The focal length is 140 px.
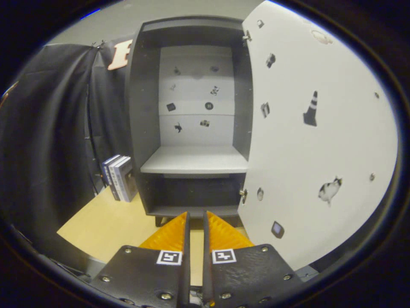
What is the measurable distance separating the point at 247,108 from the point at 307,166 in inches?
13.57

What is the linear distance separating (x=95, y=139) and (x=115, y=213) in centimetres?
57.5

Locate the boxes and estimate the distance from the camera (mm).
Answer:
[120, 178], 600 mm

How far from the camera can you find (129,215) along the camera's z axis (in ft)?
1.779

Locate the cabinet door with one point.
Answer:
(319,128)

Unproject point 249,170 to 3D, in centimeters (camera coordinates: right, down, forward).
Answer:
(14.1, 5.7, 42.6)

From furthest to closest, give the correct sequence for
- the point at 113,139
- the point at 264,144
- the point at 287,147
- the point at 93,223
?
the point at 113,139 > the point at 93,223 > the point at 264,144 > the point at 287,147

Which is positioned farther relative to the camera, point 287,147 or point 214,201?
point 214,201

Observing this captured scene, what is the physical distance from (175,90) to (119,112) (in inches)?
15.63

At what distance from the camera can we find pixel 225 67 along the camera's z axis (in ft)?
1.774

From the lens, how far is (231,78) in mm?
562

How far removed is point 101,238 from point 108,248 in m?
0.076

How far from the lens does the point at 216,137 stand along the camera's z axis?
25.76 inches

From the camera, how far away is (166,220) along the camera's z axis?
21.26 inches

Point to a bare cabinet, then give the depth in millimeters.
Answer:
(195,163), 474 millimeters

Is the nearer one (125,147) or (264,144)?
(264,144)

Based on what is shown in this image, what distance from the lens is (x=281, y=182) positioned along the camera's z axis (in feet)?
0.862

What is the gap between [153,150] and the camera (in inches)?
21.25

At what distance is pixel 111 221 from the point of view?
1.555 feet

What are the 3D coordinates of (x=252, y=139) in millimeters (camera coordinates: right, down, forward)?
(143, -50, 403)
